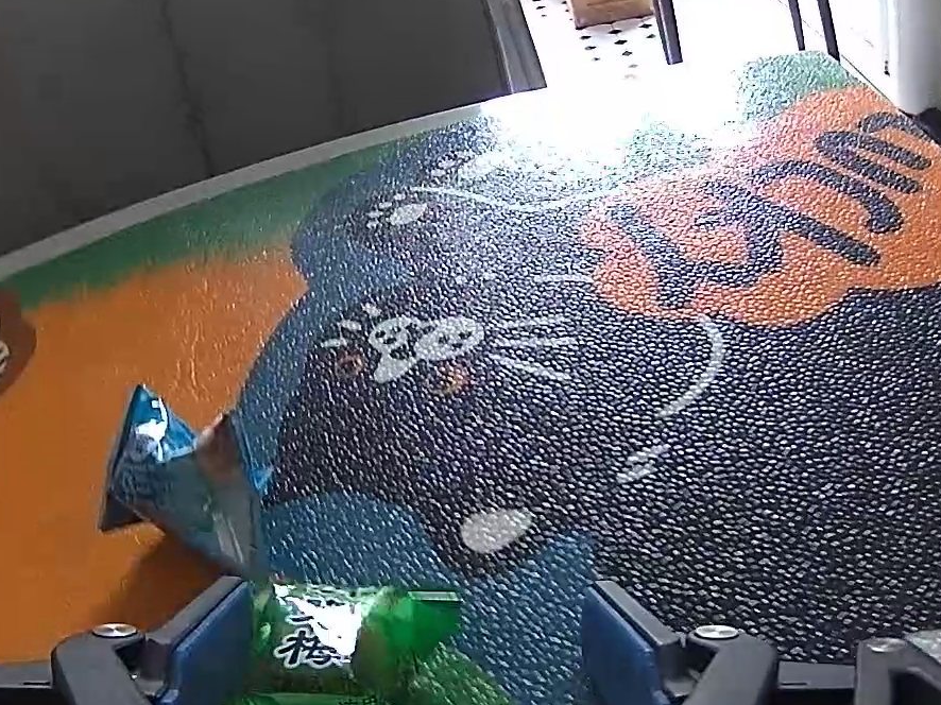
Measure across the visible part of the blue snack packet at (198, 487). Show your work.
Real size ≈ 3.4 cm
Opposite edges: (182, 539), (222, 415)
Apparent size = √((222 - 182)² + (539 - 415)²) = 130 px
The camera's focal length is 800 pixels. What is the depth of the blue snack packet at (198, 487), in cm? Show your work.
Distance = focal length × real size / apparent size = 800 × 3.4 / 130 = 20.9 cm
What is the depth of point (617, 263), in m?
0.240
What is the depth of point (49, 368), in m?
0.307
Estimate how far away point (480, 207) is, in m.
0.286
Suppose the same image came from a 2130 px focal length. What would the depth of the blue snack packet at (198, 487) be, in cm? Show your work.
Distance = focal length × real size / apparent size = 2130 × 3.4 / 130 = 55.7 cm
